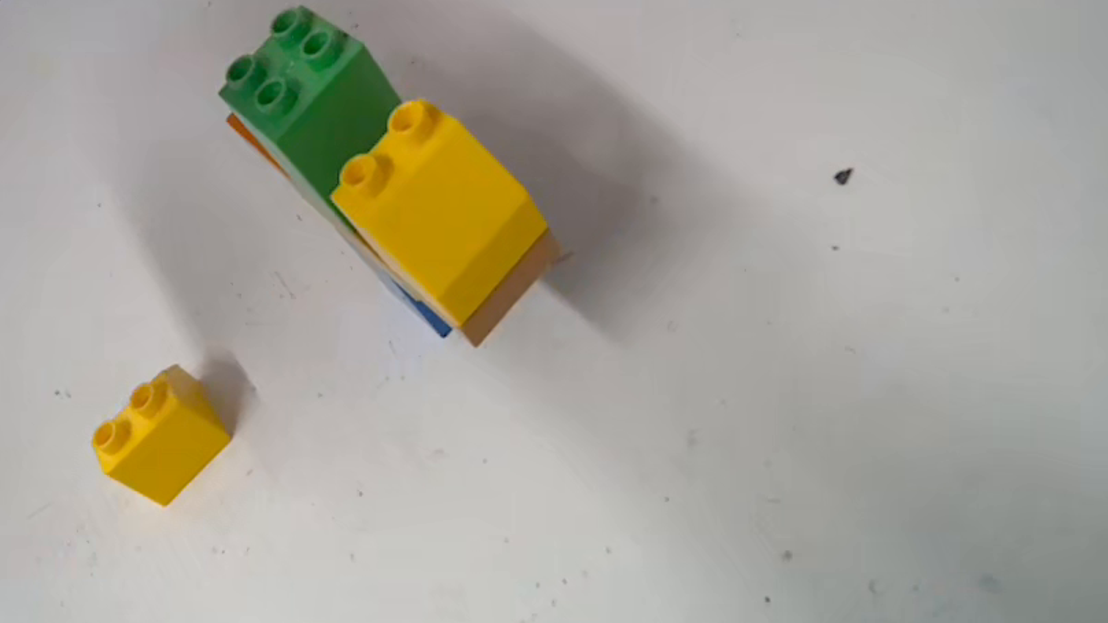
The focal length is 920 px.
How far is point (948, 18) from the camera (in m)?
0.264
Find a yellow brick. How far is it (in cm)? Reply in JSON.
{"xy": [436, 205], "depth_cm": 20.8}
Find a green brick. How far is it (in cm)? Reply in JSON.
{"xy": [307, 89], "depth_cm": 22.8}
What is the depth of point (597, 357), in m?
0.262
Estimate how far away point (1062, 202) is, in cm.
22.7
